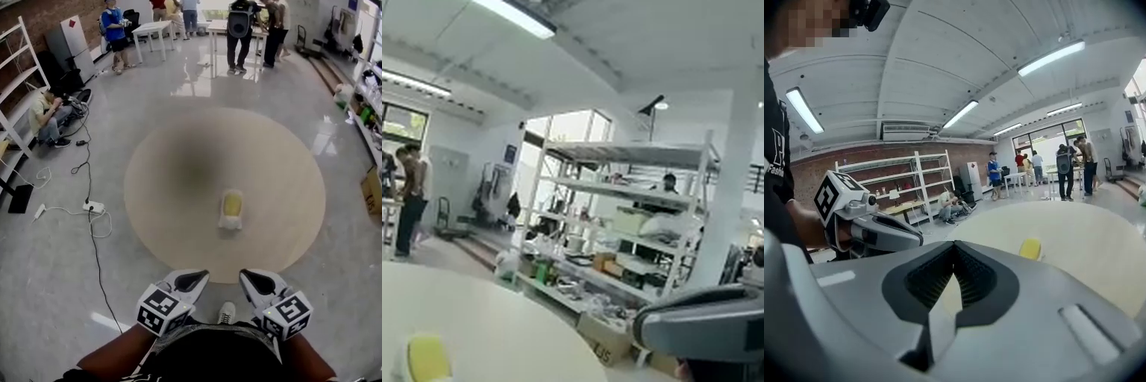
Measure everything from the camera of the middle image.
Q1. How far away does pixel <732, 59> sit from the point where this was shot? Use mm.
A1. 2443 mm

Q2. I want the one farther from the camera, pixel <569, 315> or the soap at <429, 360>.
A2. pixel <569, 315>

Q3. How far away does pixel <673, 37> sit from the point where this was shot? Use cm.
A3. 245.6 cm

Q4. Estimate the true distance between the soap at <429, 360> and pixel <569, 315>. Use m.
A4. 2.660 m

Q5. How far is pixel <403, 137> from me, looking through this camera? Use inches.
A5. 202.8 in

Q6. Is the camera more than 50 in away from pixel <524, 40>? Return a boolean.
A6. true

